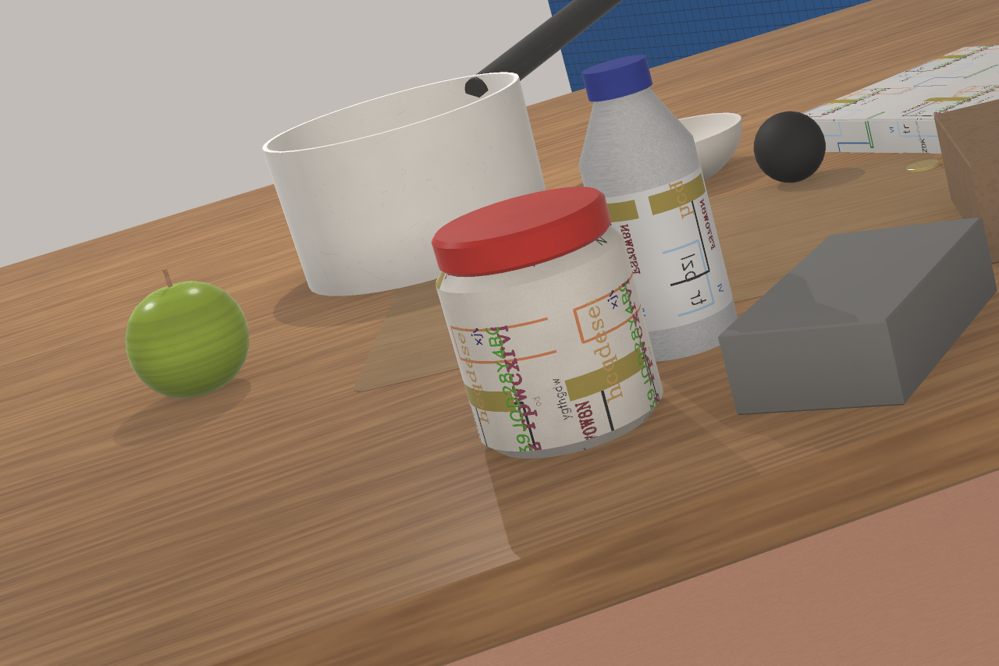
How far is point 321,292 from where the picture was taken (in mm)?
1173

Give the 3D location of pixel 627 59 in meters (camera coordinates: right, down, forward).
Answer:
(0.058, -0.124, 0.845)

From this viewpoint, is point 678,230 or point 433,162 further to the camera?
point 433,162

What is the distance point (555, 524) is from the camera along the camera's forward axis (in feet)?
2.29

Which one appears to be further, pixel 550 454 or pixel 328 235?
pixel 328 235

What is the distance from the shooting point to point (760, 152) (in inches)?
43.63

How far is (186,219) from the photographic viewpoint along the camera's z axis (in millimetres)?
1597

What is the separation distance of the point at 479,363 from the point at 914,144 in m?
0.45

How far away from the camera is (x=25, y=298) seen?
1.45m

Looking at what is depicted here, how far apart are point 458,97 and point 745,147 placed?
197 mm

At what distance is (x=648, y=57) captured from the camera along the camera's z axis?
601.9 cm

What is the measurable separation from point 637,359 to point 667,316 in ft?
0.27

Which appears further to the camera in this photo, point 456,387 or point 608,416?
point 456,387

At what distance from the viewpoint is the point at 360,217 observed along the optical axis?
112.5 centimetres

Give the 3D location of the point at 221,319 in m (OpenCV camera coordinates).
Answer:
(-0.149, -0.007, 0.994)

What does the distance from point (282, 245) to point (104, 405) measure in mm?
337

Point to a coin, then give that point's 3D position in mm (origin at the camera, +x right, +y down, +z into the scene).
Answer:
(922, 165), at (243, -96, 1067)

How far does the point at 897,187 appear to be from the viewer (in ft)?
3.42

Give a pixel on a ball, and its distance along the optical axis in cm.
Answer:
(789, 147), 109.7 cm
